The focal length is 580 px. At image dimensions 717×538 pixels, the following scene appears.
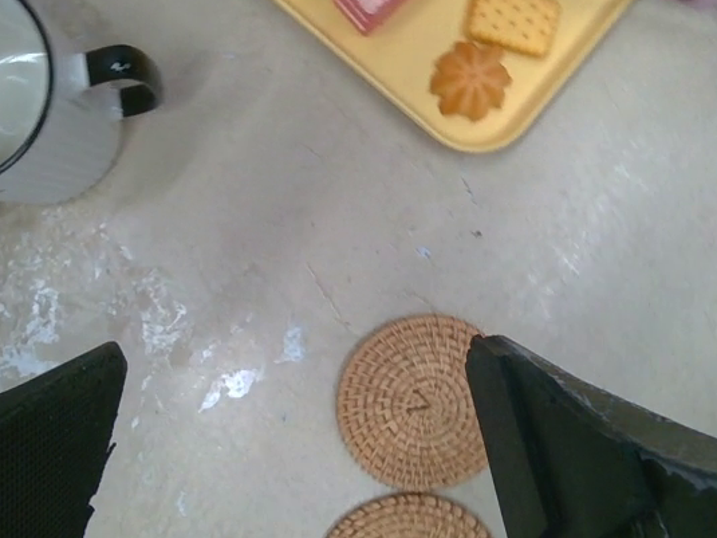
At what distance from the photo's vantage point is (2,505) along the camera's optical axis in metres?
0.090

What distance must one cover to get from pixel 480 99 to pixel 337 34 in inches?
3.37

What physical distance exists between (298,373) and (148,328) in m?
0.085

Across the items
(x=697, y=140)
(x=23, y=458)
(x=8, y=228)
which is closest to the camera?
(x=23, y=458)

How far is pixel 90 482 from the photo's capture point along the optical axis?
0.125 metres

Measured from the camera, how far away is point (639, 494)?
0.073 meters

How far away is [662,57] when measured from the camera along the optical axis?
1.087 ft

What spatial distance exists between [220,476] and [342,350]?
0.316 feet

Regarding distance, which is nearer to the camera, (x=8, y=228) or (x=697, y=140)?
(x=8, y=228)

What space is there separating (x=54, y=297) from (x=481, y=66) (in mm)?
261

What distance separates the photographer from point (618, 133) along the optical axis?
33.0cm

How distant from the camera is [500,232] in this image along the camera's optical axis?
0.326 metres

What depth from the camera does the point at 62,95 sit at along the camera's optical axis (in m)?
0.213

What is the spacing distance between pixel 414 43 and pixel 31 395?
27.3cm

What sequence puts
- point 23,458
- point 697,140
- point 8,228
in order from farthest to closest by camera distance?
point 697,140, point 8,228, point 23,458

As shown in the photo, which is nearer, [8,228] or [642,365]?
[8,228]

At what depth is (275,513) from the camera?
32.0cm

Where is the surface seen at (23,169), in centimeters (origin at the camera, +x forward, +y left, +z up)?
(21.9, 13.2, 3.9)

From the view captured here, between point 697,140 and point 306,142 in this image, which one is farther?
point 697,140

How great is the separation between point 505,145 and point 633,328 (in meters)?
0.128

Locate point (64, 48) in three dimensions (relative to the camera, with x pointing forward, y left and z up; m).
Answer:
(0.218, 0.115, 0.086)

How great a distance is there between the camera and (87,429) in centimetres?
12.3

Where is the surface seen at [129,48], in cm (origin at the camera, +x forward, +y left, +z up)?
(22.2, 9.1, 8.7)
